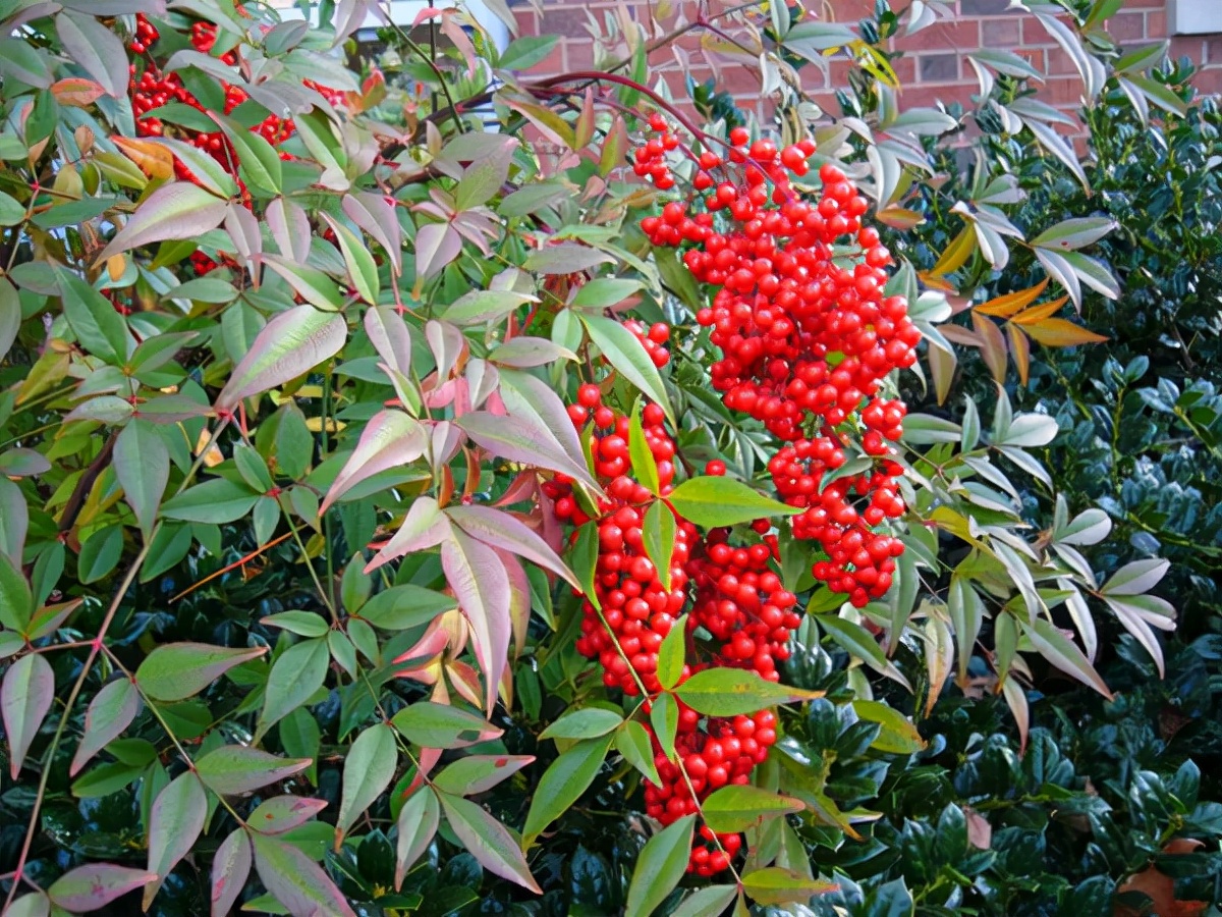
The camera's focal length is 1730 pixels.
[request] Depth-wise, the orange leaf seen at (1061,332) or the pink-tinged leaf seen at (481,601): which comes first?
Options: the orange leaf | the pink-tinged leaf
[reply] the pink-tinged leaf
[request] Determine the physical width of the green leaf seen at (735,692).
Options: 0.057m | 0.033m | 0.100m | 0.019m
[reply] 0.019m
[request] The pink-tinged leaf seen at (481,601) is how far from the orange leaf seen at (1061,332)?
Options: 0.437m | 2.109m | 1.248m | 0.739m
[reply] 0.437m
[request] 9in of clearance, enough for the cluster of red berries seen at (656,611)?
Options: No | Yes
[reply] Yes
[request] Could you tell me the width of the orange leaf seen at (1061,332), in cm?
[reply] 1.5cm
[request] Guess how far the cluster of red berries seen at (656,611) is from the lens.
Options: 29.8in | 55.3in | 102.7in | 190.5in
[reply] 29.8in
